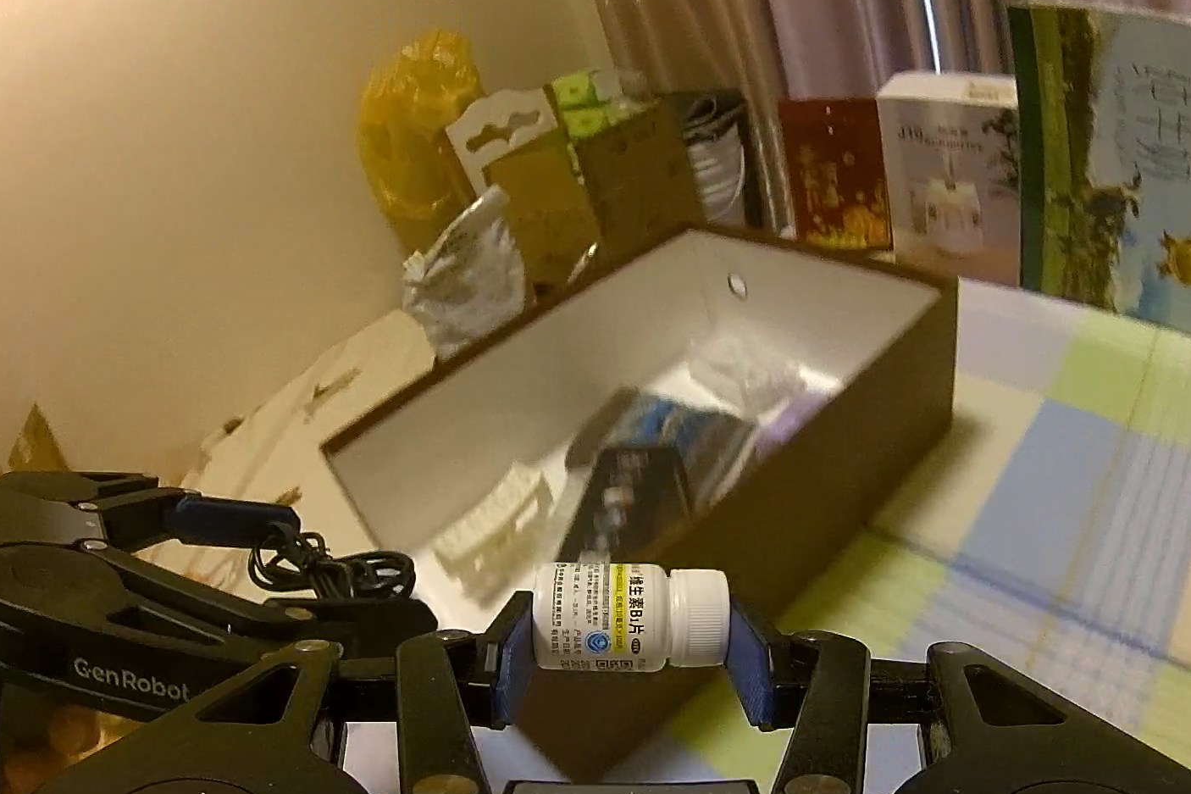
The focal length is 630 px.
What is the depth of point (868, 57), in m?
1.223
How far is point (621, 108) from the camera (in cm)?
127.3
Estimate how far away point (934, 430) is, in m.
0.386
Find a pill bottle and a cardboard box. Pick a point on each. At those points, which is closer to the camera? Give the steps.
Pill bottle: at (624, 617), depth ~ 12.9 cm
Cardboard box: at (865, 322), depth ~ 41.6 cm
Compare the depths: 12.9 < 41.6
Answer: pill bottle
